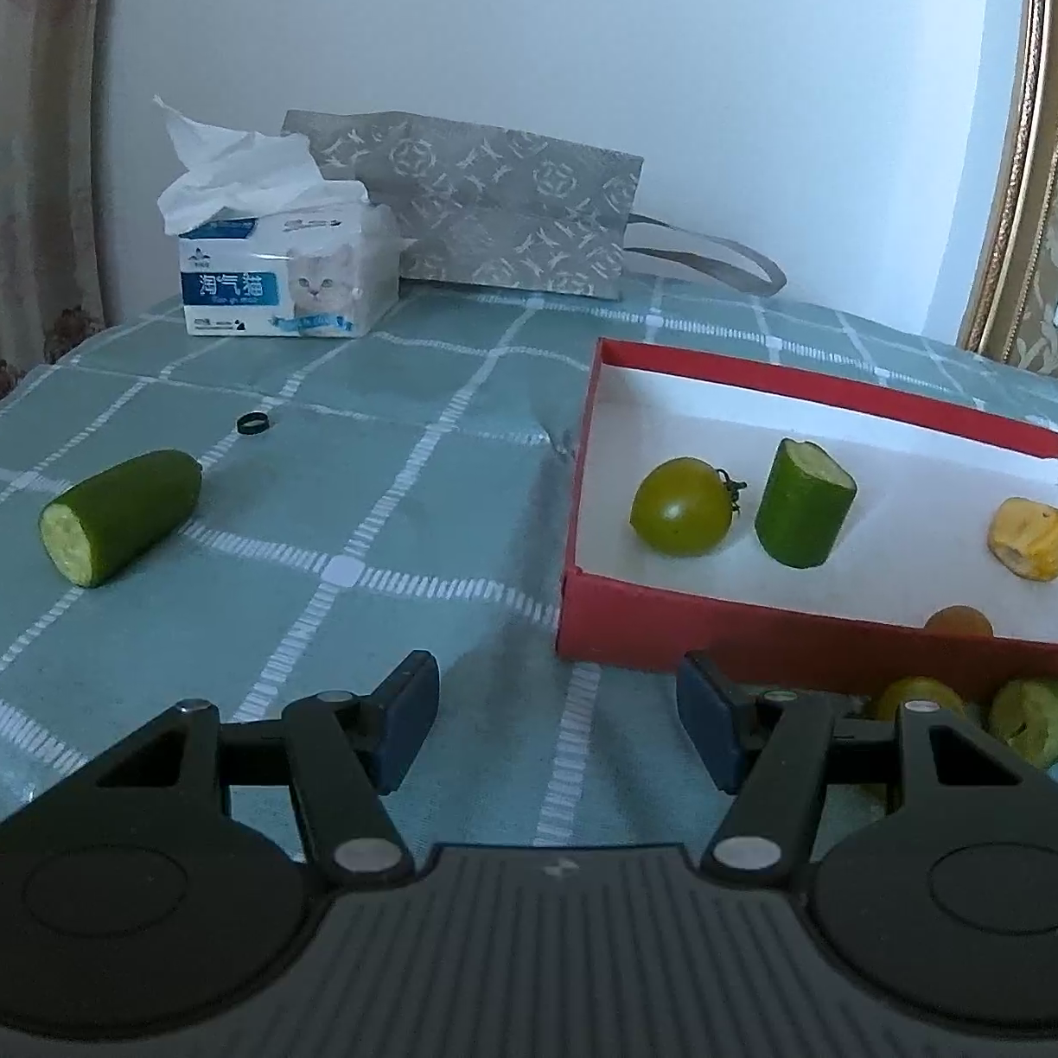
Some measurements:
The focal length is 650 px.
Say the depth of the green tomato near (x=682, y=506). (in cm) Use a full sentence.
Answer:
The range from the camera to the green tomato near (x=682, y=506) is 21.7 cm.
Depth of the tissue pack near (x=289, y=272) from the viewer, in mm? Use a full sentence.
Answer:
The camera sees the tissue pack near (x=289, y=272) at a depth of 348 mm.
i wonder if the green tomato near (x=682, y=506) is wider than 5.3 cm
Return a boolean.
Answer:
false
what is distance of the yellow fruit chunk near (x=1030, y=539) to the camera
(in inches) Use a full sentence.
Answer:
In camera coordinates, the yellow fruit chunk near (x=1030, y=539) has a depth of 9.5 in.
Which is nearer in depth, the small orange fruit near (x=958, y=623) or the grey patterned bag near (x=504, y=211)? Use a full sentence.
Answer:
Looking at the small orange fruit near (x=958, y=623) and the grey patterned bag near (x=504, y=211), the camera sits closer to the small orange fruit.
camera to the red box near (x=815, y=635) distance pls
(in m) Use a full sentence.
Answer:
From the lens, the red box near (x=815, y=635) is about 0.171 m away.
